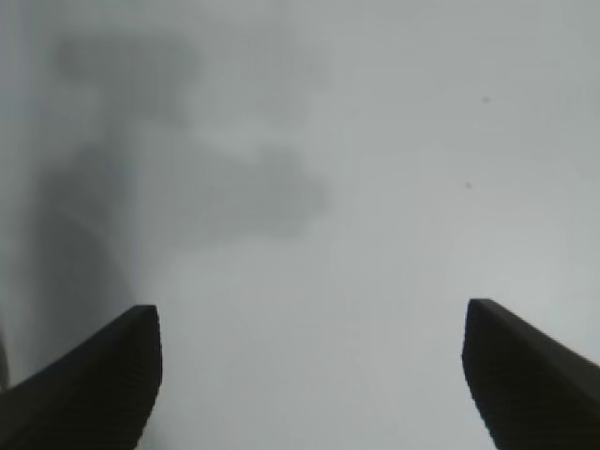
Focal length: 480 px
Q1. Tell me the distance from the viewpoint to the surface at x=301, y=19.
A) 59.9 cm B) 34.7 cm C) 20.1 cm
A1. B) 34.7 cm

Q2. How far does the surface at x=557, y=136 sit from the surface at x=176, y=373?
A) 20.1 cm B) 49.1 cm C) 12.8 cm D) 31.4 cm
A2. D) 31.4 cm

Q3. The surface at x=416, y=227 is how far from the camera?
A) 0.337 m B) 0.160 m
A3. A) 0.337 m

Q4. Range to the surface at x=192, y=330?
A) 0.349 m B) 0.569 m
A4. A) 0.349 m

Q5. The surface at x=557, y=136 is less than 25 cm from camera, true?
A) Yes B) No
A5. B) No

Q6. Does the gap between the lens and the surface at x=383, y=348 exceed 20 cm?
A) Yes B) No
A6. A) Yes

